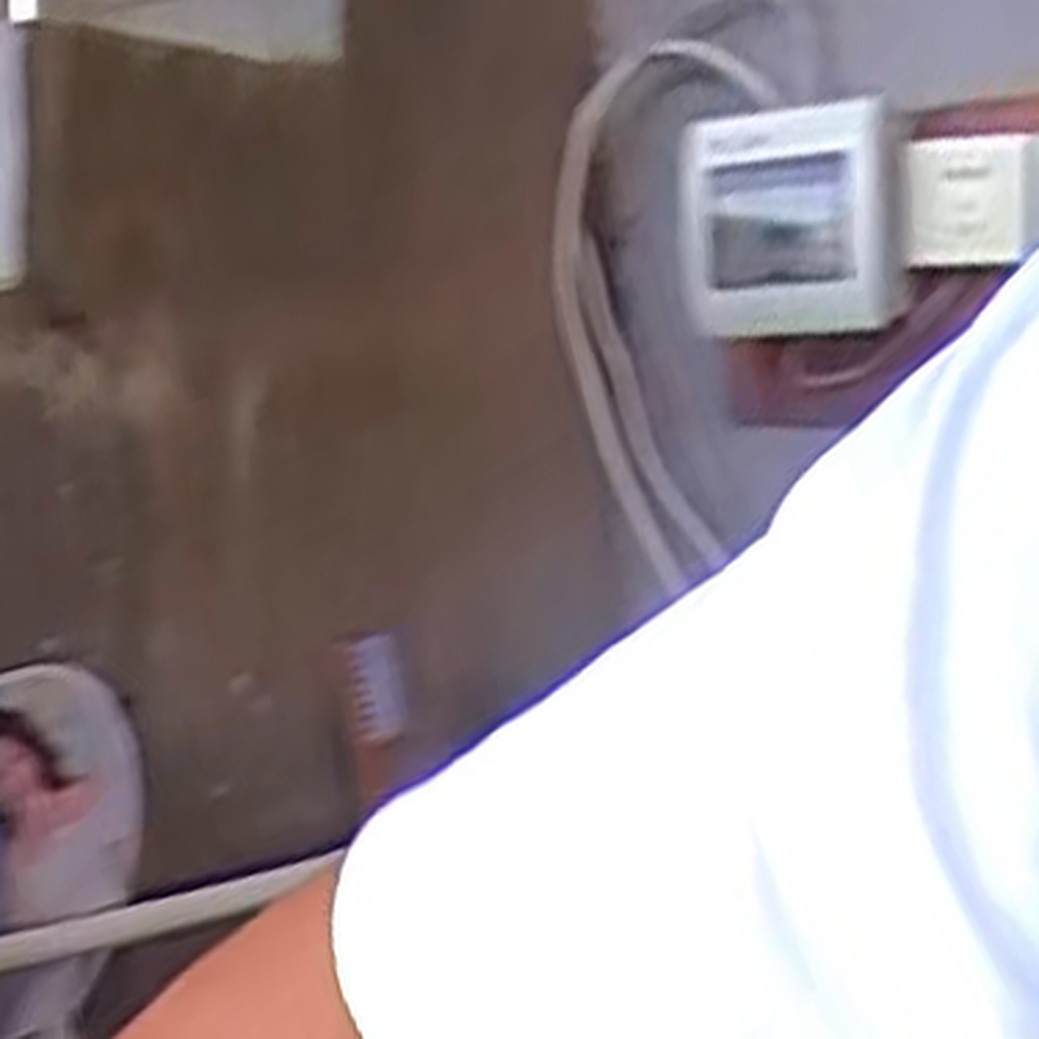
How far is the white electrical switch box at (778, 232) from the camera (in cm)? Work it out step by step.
Edges: (797, 105), (797, 336)
True span ≈ 16.8 cm
Apparent span = 336 − 105 = 231 px
Focal length ≈ 1740 px
Distance from the camera = focal length × true span / apparent span = 1740 × 16.8 / 231 = 126.5 cm
